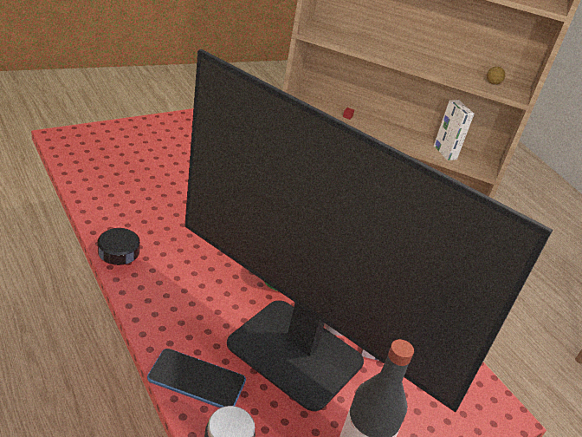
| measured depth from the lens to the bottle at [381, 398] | 889mm |
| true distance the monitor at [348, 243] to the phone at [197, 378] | 366mm |
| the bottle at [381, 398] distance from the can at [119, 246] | 657mm |
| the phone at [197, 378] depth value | 1121mm |
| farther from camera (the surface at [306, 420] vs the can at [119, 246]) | The can at [119, 246] |
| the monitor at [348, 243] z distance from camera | 1002mm |
